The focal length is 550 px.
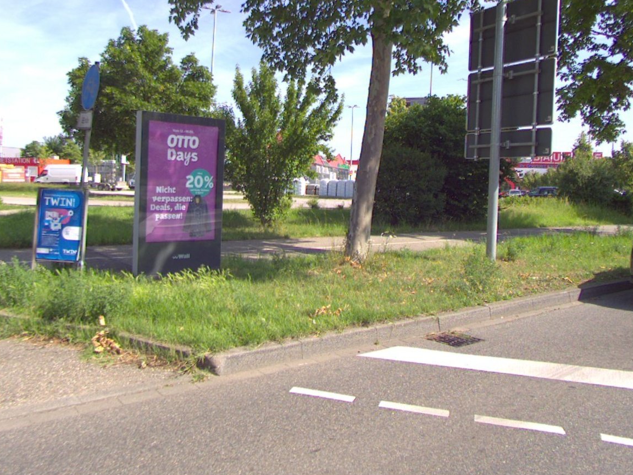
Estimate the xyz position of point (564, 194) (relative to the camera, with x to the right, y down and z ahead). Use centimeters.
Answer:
(1389, -236, 3180)

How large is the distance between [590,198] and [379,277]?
2710 centimetres

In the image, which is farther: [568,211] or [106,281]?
[568,211]

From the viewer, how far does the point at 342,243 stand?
8624 millimetres

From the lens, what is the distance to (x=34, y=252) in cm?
665

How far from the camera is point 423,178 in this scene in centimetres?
1970

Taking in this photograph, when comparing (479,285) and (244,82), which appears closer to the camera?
(479,285)

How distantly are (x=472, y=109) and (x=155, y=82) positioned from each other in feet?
48.4

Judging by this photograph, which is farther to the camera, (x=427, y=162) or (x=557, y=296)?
(x=427, y=162)

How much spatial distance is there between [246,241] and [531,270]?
652 cm

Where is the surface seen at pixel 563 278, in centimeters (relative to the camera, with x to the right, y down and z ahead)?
(393, 61, 911)

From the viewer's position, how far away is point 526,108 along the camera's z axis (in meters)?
10.4

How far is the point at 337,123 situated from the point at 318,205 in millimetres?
8632

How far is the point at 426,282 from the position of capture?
7836 mm

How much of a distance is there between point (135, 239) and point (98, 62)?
7.95ft

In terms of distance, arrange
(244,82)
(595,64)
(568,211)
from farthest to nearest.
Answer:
1. (568,211)
2. (595,64)
3. (244,82)

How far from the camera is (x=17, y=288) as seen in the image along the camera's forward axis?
5.61 metres

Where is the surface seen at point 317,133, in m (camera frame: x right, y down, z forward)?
(0.02, -2.81, 15.14)

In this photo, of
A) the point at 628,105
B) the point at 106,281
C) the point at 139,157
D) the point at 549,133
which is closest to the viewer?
the point at 106,281

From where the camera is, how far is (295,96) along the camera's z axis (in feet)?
54.3

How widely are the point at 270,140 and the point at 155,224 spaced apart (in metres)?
10.6

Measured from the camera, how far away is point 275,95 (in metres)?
15.5

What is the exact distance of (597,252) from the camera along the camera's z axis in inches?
512
